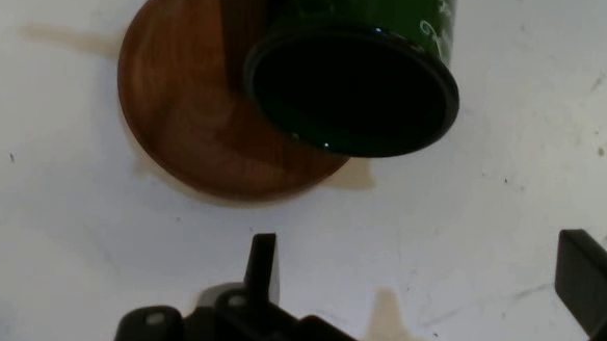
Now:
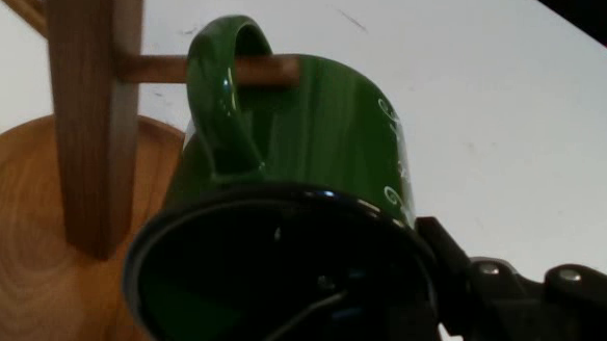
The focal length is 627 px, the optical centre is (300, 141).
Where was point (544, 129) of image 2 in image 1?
out of view
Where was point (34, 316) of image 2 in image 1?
[224, 149]
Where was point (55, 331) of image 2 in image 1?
[243, 157]
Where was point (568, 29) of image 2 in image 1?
out of view
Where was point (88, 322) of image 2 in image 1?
[266, 145]
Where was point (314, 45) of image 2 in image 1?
out of view
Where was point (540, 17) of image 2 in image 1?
out of view
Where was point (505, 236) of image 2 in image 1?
out of view
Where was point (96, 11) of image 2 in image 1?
out of view
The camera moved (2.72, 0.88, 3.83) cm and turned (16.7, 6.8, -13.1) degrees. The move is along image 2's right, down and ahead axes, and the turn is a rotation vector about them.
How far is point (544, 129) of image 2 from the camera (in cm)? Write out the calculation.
In image 1: out of view, so can't triangulate
Estimated depth ≈ 47.4 cm
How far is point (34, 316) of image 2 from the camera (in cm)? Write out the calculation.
In image 1: (224, 149)
Lens distortion: small
Corrected for the turn = (224, 149) rotated by (-16.7, -6.8, 13.1) degrees = (120, 311)
Parallax in x = 120 - 34 = 86 px
Pixels from centre = 120 - 300 = -180 px
Depth = (focal length · move right - pixels from centre · move ahead) / parallax = (627 · 2.72 - (-180) · 3.83) / 86 = (1705.44 - (-689.4)) / 86 = 2394.84 / 86 = 27.8 cm
